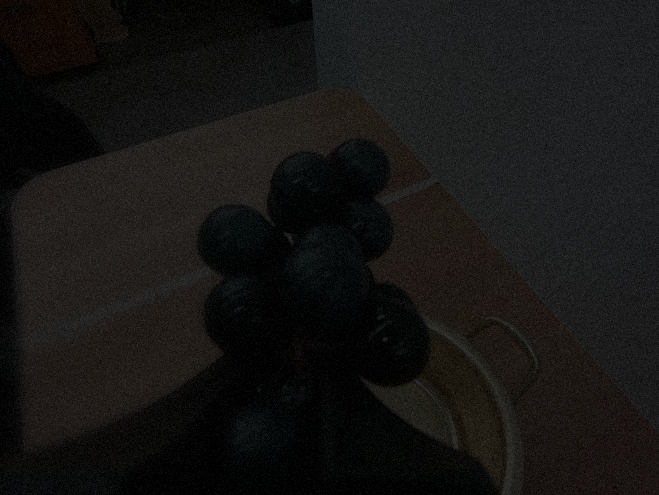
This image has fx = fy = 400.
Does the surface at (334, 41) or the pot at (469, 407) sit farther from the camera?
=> surface at (334, 41)
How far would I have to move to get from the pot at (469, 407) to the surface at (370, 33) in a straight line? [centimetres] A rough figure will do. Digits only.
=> 43
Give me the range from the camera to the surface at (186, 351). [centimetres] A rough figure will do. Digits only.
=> 35
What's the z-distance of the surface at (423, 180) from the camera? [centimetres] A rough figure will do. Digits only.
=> 47
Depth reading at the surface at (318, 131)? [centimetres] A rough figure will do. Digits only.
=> 52
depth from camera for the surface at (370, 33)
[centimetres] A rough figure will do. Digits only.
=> 48
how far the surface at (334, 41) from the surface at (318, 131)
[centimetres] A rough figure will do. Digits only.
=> 16
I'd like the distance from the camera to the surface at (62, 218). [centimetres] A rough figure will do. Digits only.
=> 43
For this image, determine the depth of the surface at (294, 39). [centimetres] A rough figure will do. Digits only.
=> 196
